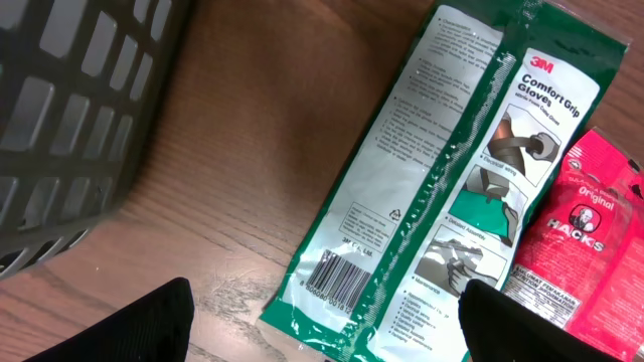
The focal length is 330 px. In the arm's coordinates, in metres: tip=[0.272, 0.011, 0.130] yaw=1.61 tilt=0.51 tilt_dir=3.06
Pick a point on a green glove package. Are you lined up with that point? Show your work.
Green glove package: at (508, 70)
Spot straight below the gripper: (307, 242)
Gap right in the picture ≈ 0.137 m
Gap up in the picture ≈ 0.119 m
Picture right, in the arm's axes = (cos(yaw), sin(yaw)) = (cos(1.61), sin(1.61)) = (-0.039, 0.999)
Picture up, in the arm's axes = (-sin(yaw), cos(yaw)) = (-0.999, -0.039)
Move = gap right × picture right + gap up × picture up = 0.137 × (-0.039, 0.999) + 0.119 × (-0.999, -0.039) = (-0.124, 0.132) m
Goal = tip + move = (0.272, 0.011) + (-0.124, 0.132) = (0.148, 0.143) m
Length of the move = √((-0.124)² + 0.132²) = 0.181 m
Lined up (within 0.02 m)? 0.181 ≥ 0.02, so no
